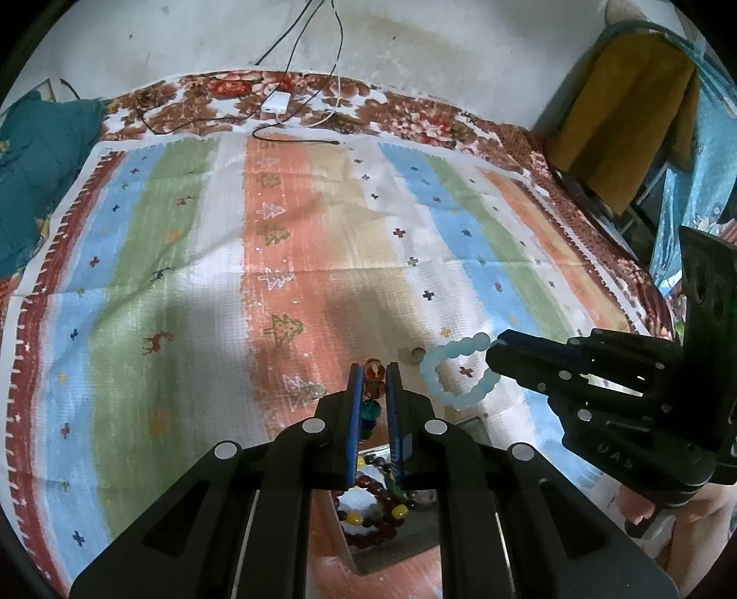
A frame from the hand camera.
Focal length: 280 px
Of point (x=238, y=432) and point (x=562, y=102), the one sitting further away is point (x=562, y=102).
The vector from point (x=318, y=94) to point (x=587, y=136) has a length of 1.113 metres.
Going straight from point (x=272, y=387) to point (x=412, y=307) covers 0.197 metres.
